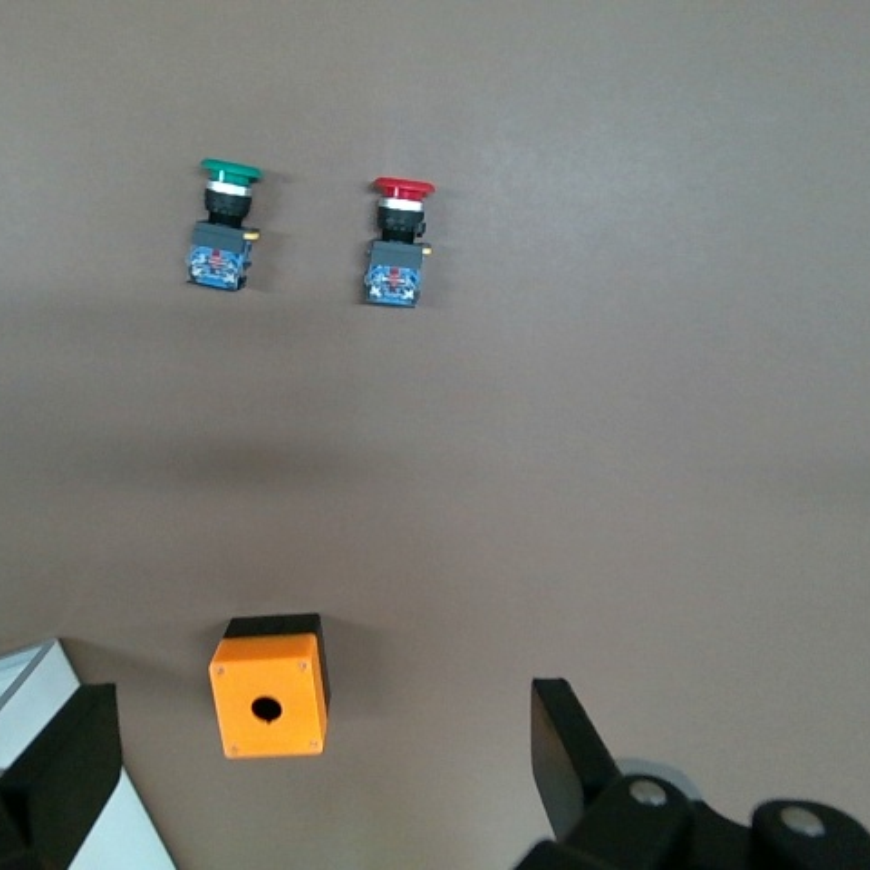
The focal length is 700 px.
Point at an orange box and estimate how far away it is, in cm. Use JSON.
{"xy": [270, 686], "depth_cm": 48.8}
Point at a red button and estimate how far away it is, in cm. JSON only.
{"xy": [397, 245], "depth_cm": 43.9}
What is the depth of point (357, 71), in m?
0.437
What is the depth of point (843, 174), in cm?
44.0
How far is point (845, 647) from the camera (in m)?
0.527
